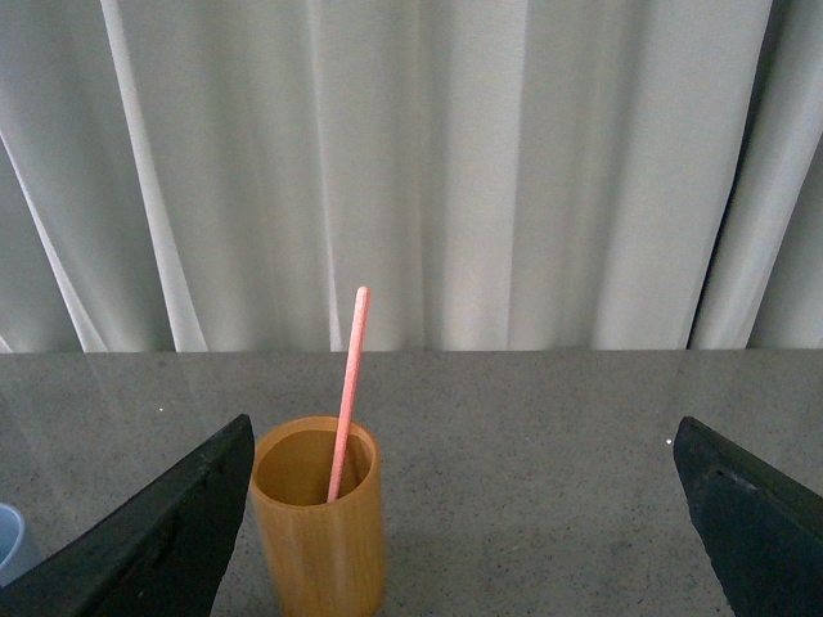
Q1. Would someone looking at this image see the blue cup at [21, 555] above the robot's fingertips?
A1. Nope.

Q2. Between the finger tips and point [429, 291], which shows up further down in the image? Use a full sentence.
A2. The finger tips are further down in the image.

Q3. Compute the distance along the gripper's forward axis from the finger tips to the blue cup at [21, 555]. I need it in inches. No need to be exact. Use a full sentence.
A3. Along the gripper's pointing direction, the blue cup at [21, 555] lies ahead of the fingertips by 4 in.

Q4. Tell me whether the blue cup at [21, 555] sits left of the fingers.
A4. yep

